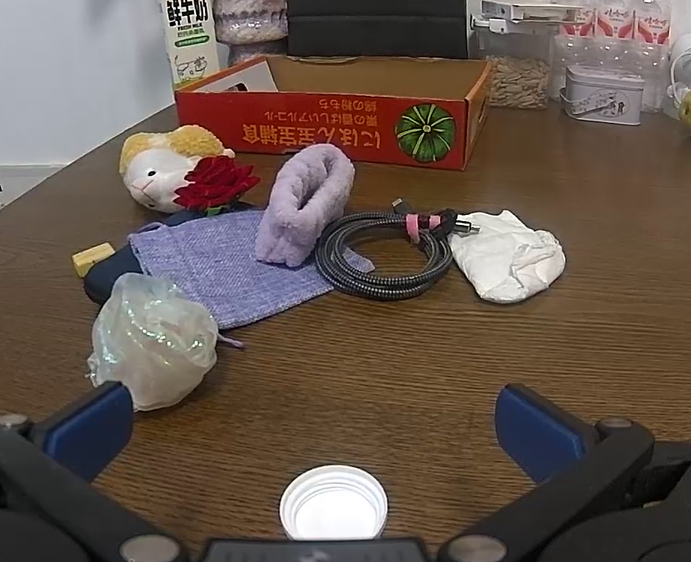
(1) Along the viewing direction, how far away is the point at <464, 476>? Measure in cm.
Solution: 22.7cm
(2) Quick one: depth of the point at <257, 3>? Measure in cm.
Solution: 71.2cm
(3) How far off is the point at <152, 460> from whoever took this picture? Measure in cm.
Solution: 24.0cm
